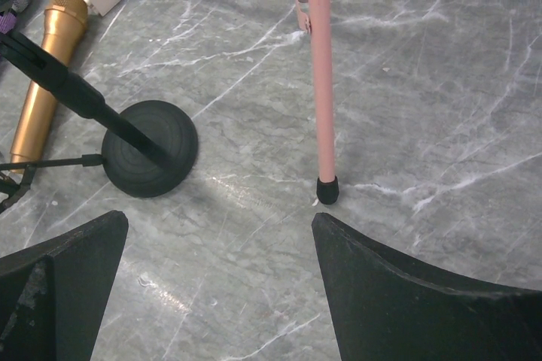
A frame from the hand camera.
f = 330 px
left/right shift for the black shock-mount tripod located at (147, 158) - left by 3.2 inches
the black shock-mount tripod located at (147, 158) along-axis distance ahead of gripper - 6.2 inches
